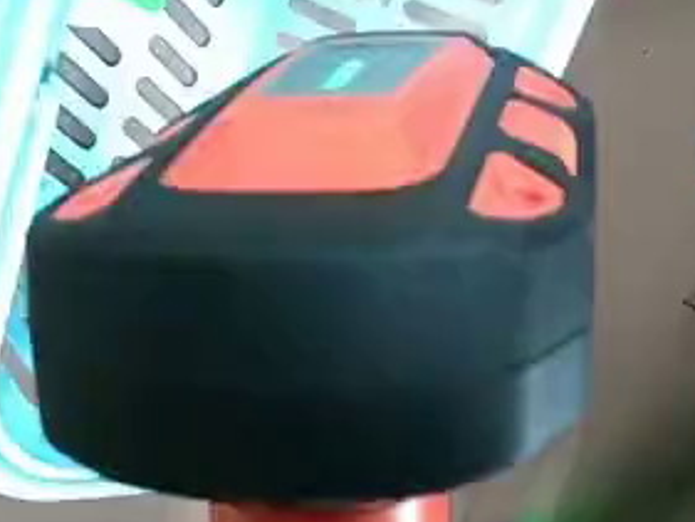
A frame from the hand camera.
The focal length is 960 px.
i need the depth for point column 298, row 223
Measure in centimetres. -> ~8.7 cm
camera to point column 525, row 505 distance pls
Measure in centimetres. -> ~98.4 cm
Let me check the distance from the black-and-orange barcode scanner near column 322, row 288 to point column 337, row 258. Measure in centimetres. -> ~0.3 cm
Which of these is closer to the viewer: point column 626, row 238 or point column 337, row 258? -> point column 337, row 258
Camera-to-black-and-orange barcode scanner near column 322, row 288 range in centimetres? -> ~8.3 cm
Say the depth of point column 476, row 216. Measure in centimetres. -> ~8.7 cm
Work out how far point column 236, row 221 is from the camera's viewpoint. Measure in centimetres. -> ~8.8 cm
